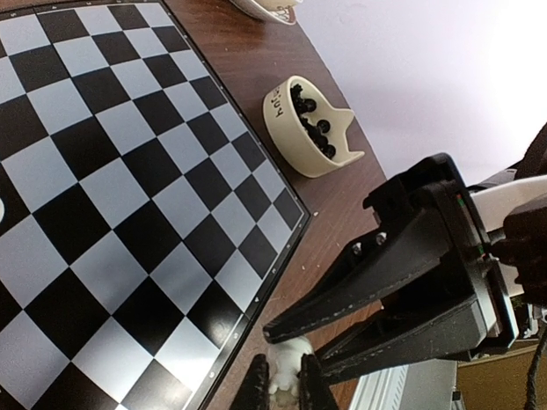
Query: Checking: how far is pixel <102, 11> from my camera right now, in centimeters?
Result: The estimated depth of pixel <102, 11> from the camera is 17.4 cm.
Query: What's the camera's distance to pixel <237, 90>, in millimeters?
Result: The depth of pixel <237, 90> is 307 mm.
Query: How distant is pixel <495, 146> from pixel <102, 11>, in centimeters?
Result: As the crow flies, pixel <102, 11> to pixel <495, 146> is 75.1 cm.
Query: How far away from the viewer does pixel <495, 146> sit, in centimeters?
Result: The depth of pixel <495, 146> is 54.7 cm.
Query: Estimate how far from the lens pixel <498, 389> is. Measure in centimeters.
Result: Along the camera's viewing axis, pixel <498, 389> is 153.5 cm out.
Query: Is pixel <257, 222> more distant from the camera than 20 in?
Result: No.
